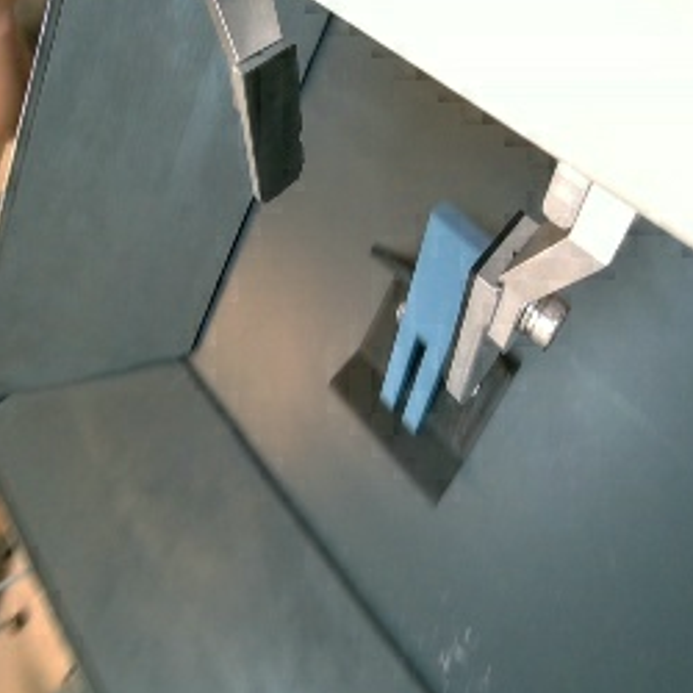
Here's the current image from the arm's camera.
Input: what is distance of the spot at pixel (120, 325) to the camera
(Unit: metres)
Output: 0.480
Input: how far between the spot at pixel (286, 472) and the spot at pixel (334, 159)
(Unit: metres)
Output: 0.244
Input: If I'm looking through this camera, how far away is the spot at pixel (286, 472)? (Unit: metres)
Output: 0.456
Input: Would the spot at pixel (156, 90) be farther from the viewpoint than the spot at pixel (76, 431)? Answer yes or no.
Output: No
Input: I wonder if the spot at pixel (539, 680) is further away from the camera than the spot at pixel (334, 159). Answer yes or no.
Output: No
